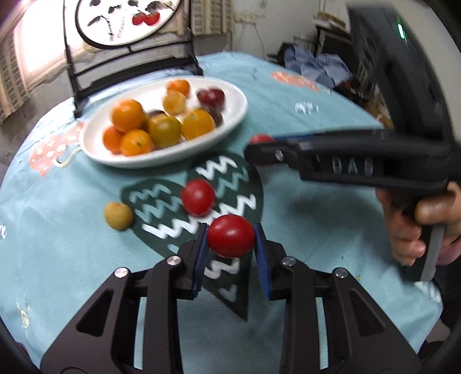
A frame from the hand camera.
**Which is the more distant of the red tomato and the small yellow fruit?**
The small yellow fruit, by depth.

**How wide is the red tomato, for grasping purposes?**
I'd estimate 30 mm.

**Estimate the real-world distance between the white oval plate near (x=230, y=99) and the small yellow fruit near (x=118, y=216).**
It comes to 235 mm.

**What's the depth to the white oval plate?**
Close to 266 mm.

